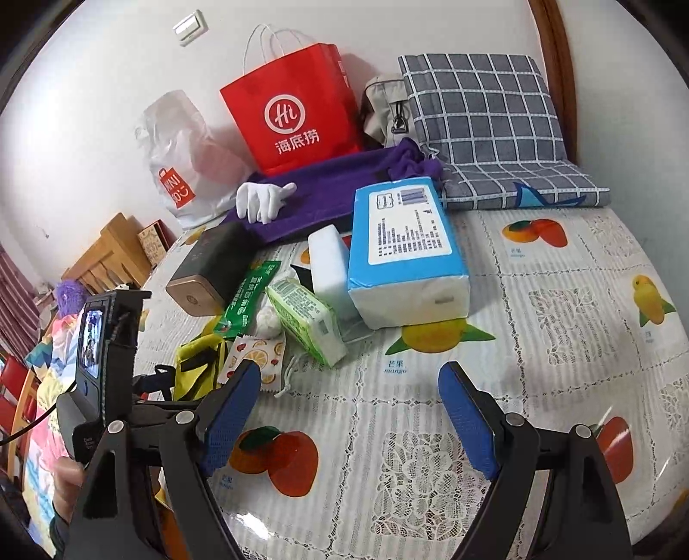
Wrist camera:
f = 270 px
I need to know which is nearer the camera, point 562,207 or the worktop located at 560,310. the worktop located at 560,310
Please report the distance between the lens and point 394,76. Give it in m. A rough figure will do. ~0.35 m
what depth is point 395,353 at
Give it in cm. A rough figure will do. ~21 cm
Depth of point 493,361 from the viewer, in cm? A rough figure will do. ~17 cm
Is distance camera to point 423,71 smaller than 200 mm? no
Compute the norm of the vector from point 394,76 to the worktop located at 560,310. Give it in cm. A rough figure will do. ~45 cm
